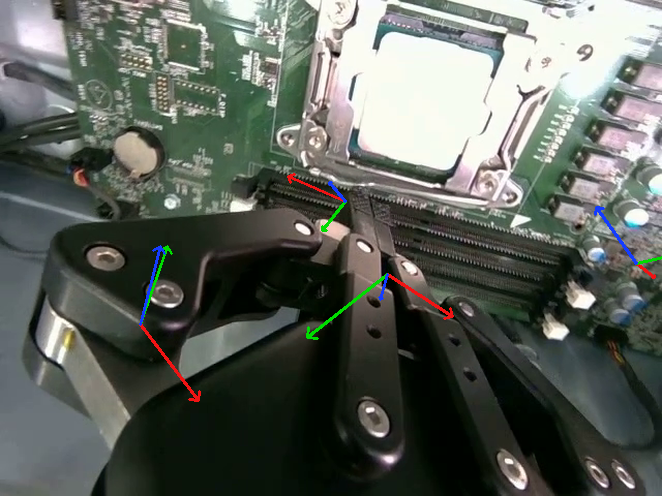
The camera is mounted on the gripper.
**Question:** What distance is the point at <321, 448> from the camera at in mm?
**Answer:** 62 mm or so.

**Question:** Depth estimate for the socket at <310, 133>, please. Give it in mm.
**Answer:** About 160 mm.

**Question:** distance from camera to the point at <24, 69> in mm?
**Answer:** Close to 190 mm.

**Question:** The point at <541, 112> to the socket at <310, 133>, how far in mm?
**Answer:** My estimate is 85 mm.

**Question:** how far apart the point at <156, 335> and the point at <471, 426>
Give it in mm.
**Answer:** Somewhere around 55 mm.

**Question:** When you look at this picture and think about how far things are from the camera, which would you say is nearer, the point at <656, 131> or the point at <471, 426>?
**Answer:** Going with the point at <471, 426>.

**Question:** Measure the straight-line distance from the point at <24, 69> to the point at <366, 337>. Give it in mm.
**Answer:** Estimated: 211 mm.

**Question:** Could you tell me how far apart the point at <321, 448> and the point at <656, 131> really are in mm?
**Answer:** About 159 mm.

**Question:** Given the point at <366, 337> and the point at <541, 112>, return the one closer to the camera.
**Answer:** That would be the point at <366, 337>.

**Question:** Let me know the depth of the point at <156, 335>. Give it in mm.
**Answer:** The camera is 67 mm from the point at <156, 335>.

